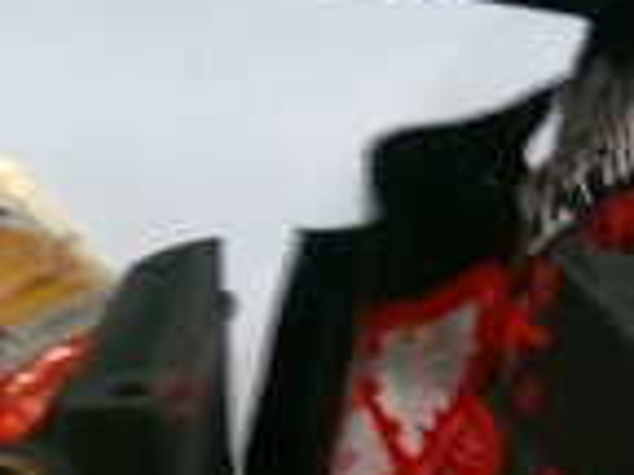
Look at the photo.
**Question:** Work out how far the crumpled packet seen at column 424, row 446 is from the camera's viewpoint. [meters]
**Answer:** Approx. 0.114 m.

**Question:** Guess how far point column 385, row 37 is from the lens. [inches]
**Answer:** Approx. 19.7 in.

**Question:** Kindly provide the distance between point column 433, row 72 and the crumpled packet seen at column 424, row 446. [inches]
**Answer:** Approx. 14.6 in.

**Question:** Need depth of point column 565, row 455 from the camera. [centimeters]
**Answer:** Approx. 9.4 cm.

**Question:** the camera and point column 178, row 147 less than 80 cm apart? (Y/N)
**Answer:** Y.

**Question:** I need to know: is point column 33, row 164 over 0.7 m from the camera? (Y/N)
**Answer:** N.

